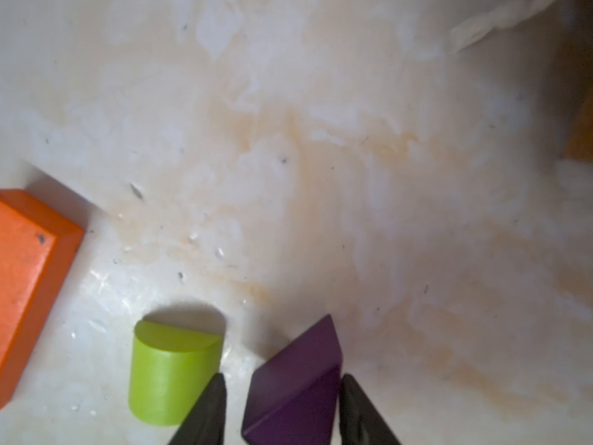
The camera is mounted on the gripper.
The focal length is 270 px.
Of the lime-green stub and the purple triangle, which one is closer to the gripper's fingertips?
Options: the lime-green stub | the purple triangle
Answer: the purple triangle
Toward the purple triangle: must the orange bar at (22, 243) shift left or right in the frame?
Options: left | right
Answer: right
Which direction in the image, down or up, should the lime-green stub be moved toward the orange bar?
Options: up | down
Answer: up
